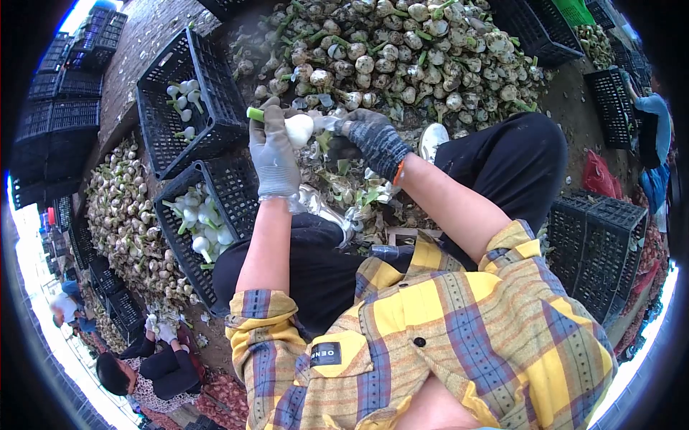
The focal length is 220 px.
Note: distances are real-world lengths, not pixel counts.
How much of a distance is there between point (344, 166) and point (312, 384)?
0.566 m

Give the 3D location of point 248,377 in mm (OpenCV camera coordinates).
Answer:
(-120, 201, 195)

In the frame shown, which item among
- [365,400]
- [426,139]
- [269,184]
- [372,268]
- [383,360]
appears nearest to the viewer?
[365,400]

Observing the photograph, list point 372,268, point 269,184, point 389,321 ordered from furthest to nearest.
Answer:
point 372,268
point 269,184
point 389,321

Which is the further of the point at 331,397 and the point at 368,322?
the point at 368,322

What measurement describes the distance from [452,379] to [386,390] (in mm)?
74

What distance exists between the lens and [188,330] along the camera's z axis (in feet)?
3.150

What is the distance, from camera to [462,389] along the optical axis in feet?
0.357

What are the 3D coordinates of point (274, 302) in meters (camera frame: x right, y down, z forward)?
(-0.090, 0.113, 0.252)

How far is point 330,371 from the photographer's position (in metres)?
0.184

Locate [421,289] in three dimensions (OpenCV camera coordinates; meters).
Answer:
(0.089, 0.091, 0.242)

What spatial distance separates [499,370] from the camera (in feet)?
0.382

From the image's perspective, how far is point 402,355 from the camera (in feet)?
0.591

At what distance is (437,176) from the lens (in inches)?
10.41

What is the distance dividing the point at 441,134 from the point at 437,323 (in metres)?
0.549

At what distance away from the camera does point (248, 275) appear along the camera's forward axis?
0.843ft

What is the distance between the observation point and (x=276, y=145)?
25.0 cm

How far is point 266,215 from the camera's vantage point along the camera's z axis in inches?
10.43

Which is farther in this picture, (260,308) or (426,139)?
(426,139)

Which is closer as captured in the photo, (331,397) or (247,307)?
(331,397)

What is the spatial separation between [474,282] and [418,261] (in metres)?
0.128

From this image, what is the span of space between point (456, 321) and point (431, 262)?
0.496ft

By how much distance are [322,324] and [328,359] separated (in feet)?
0.470
